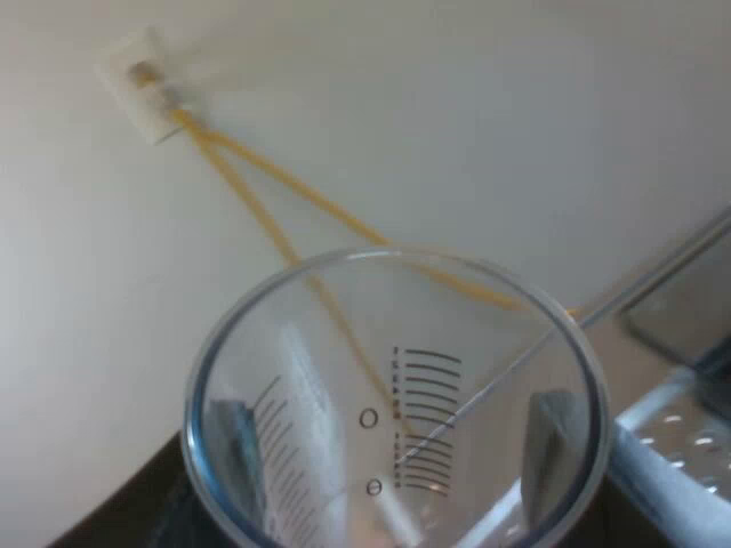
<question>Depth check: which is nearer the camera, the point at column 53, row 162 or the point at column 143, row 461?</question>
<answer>The point at column 53, row 162</answer>
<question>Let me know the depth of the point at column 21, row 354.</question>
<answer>34.8 inches</answer>
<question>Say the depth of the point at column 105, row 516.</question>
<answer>3.1 inches</answer>
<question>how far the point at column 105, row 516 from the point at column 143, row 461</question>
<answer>39.7 inches</answer>
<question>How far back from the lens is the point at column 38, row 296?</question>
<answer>34.2 inches</answer>
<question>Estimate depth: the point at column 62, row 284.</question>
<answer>34.4 inches</answer>
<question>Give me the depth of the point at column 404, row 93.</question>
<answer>33.9 inches</answer>
